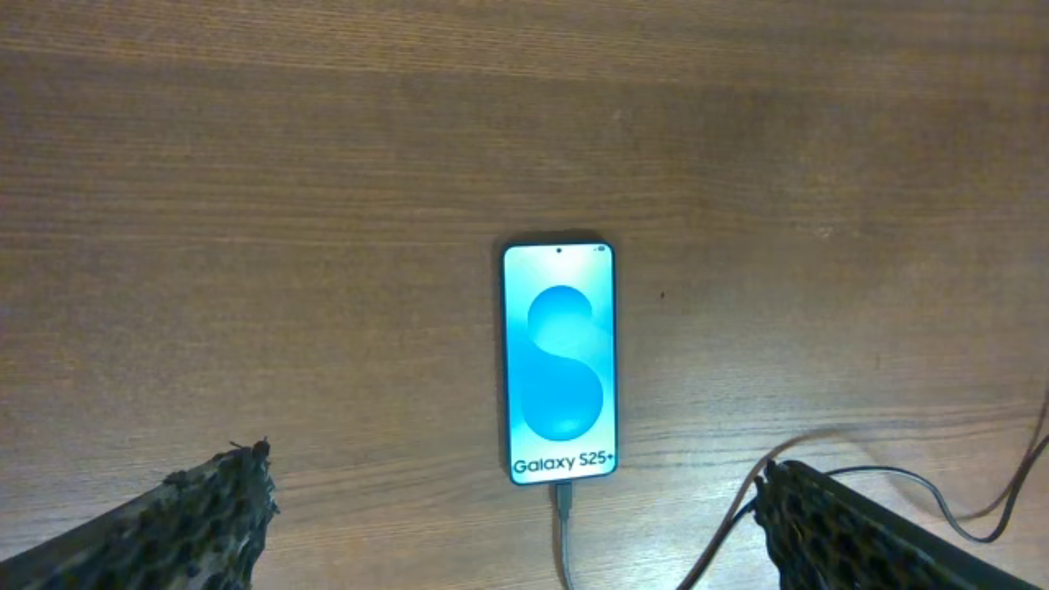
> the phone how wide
The phone: about 73 mm.
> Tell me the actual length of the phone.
Approximately 155 mm.
